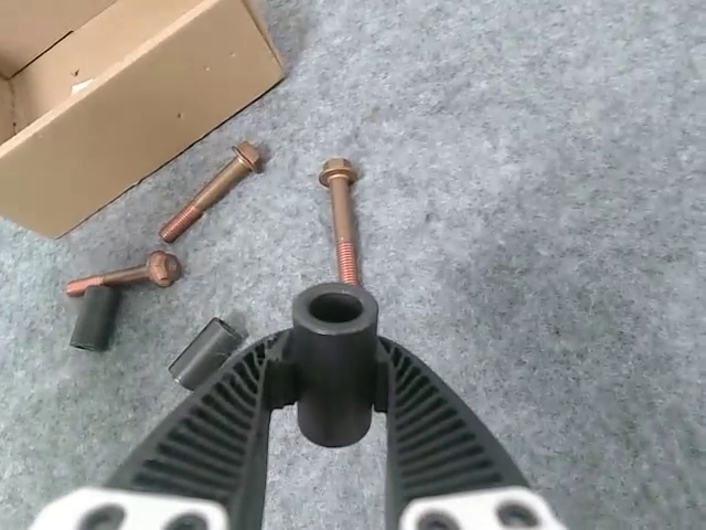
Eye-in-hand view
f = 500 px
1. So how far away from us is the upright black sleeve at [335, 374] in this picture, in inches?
4.4 inches
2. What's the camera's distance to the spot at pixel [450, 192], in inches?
9.8 inches
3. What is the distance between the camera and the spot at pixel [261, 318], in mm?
254 millimeters
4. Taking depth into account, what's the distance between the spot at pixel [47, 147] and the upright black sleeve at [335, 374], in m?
0.235 meters
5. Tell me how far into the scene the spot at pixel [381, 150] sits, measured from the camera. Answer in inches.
10.7 inches
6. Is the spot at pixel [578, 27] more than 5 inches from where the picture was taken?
Yes
